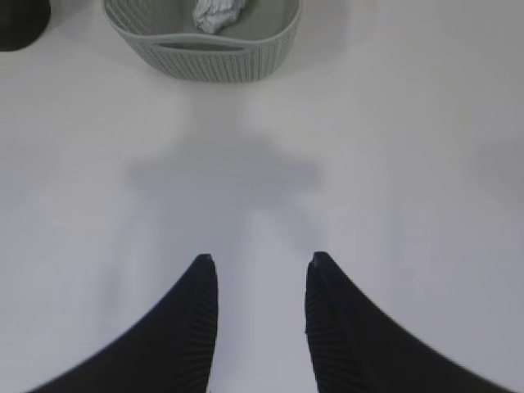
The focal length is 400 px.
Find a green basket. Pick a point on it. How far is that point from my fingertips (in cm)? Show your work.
Where the fingertips would meet: at (259, 265), depth ≈ 12.1 cm
Green basket: at (205, 57), depth ≈ 30.7 cm
Ahead = object depth − fingertip depth = 30.7 − 12.1 = 18.6 cm
Right of the fingertips ≈ -4.3 cm
Down from the fingertips ≈ -12.0 cm
Total distance = √(ahead² + right² + down²) = √(18.6² + (-4.3)² + (-12.0)²) = 22.5 cm
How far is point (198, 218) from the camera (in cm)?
35.3
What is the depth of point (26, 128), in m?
0.37
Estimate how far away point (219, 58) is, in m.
0.30
